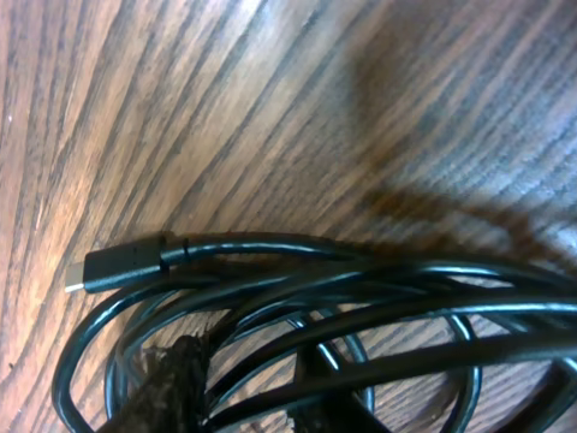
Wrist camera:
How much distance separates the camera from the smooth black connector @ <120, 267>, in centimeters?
10.2

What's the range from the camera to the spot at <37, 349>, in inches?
5.9

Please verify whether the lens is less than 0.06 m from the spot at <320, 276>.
No

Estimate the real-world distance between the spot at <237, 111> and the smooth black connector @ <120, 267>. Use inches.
2.1

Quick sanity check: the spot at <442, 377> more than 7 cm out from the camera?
Yes

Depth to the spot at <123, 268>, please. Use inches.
4.0

